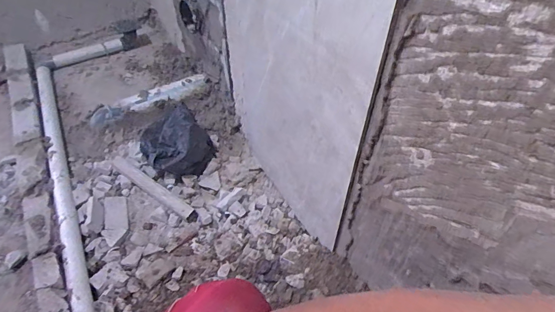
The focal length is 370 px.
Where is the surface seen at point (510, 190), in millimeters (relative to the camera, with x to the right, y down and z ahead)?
(265, 40, 419)

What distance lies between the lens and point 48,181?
1.215 metres

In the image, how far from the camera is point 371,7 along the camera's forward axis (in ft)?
1.563

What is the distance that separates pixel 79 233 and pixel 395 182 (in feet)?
3.042

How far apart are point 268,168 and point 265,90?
0.320 meters

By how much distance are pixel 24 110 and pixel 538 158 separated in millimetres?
1861

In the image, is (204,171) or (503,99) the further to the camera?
(204,171)

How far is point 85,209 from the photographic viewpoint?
44.55 inches

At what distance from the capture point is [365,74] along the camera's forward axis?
1.795 feet

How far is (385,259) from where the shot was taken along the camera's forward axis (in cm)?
72.3

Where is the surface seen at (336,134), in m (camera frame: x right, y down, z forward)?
(0.109, -0.040, 0.682)

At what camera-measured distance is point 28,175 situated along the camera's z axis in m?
1.269

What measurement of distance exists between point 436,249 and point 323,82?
330 millimetres

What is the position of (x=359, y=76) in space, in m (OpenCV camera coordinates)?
(0.124, -0.121, 0.562)

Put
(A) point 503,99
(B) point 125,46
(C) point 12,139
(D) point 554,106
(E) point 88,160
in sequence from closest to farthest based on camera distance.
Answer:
1. (D) point 554,106
2. (A) point 503,99
3. (E) point 88,160
4. (C) point 12,139
5. (B) point 125,46

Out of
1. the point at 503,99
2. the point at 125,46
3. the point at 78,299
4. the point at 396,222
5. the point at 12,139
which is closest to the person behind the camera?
the point at 503,99

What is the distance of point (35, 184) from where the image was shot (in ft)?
4.011

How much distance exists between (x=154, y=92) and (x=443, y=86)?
118.1 cm

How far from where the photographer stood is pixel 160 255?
1017 millimetres

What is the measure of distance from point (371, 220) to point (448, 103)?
325mm

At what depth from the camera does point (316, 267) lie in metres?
0.889

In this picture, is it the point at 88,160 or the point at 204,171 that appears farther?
the point at 88,160

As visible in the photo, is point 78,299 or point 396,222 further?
point 78,299
